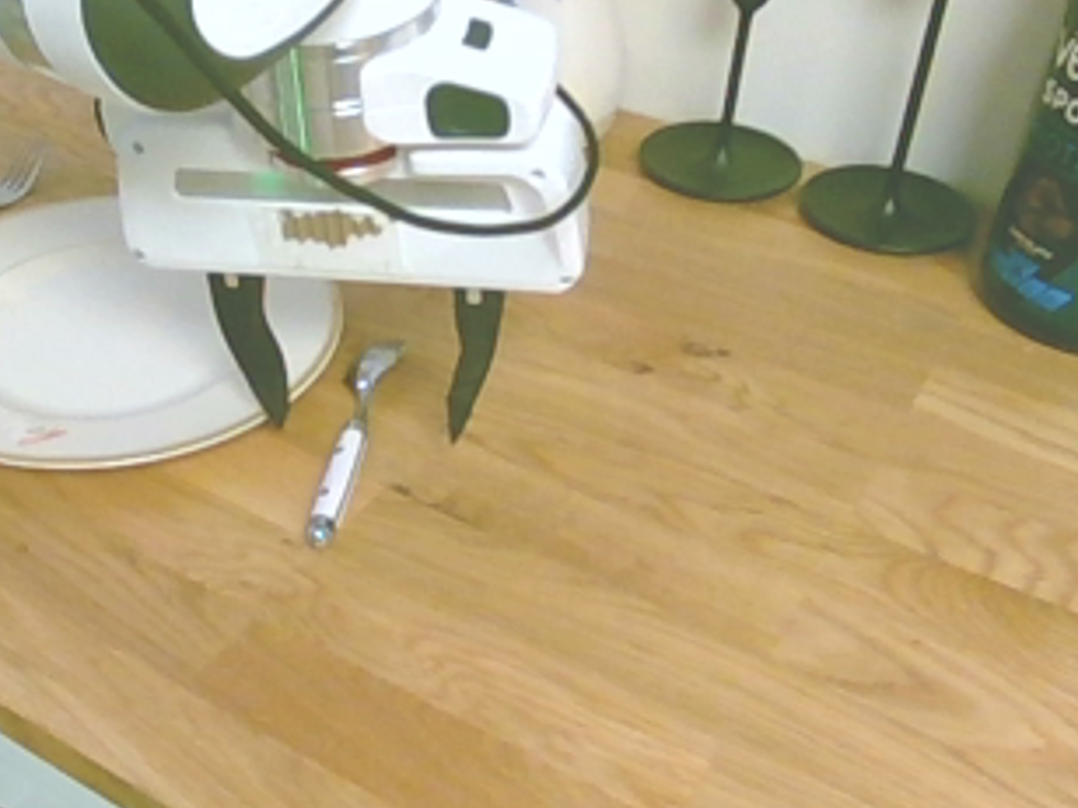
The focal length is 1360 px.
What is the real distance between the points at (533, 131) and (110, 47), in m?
0.171
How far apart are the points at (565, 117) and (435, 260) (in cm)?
7.8
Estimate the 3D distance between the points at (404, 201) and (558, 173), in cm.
6.7
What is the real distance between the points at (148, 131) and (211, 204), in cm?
4.0
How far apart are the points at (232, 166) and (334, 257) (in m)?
0.057
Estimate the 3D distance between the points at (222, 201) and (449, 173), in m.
0.098
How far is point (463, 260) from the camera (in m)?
0.561
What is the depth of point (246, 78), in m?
0.423
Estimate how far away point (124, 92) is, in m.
0.416
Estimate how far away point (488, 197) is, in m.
0.542
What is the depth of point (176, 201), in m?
0.576
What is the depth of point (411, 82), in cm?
49.3
